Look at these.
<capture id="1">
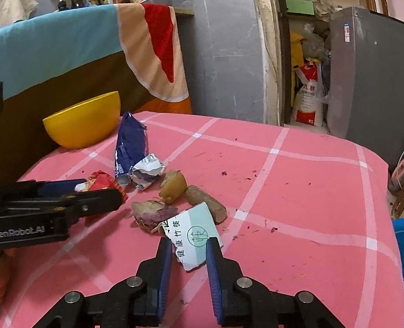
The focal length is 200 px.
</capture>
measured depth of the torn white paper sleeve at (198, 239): 123 millimeters
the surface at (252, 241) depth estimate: 131 millimeters
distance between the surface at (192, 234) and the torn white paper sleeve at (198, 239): 5 millimeters
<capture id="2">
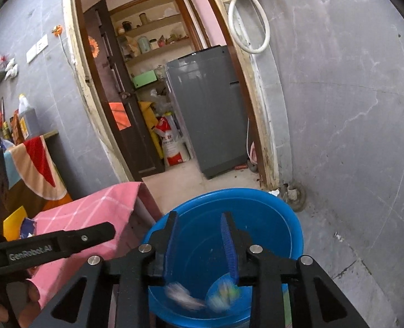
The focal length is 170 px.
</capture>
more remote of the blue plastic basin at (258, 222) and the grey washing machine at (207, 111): the grey washing machine
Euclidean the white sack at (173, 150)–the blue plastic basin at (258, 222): 1405 millimeters
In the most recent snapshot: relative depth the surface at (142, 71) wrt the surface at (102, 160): 976 millimeters
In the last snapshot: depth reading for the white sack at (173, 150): 1645 millimeters
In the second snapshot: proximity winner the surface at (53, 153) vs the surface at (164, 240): the surface at (164, 240)
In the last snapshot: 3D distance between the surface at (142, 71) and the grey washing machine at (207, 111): 1202 millimeters
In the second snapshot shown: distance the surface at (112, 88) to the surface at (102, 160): 948 millimeters
